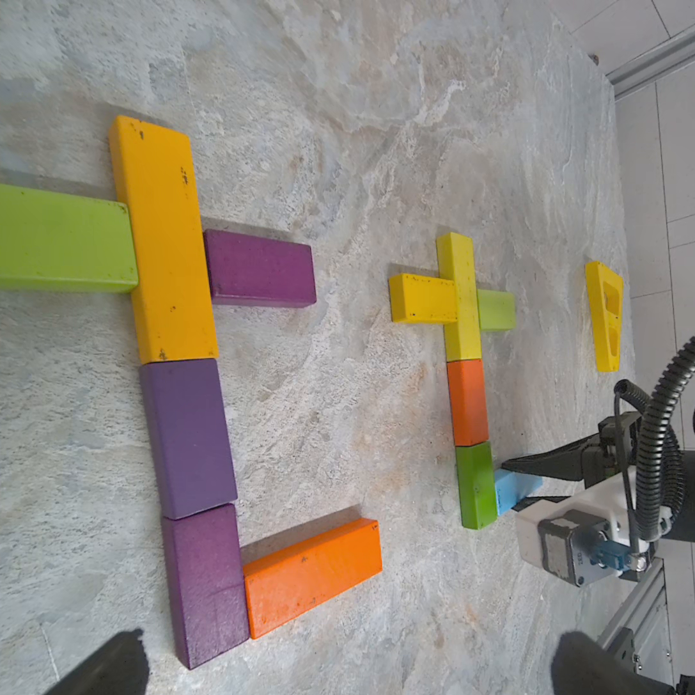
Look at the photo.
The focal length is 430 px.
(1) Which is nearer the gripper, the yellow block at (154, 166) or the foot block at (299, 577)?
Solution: The foot block.
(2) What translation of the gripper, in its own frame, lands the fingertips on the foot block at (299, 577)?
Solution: 1.0 inches to the left; 3.1 inches down; 3.5 inches forward.
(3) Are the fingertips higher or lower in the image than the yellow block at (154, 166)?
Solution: Lower.
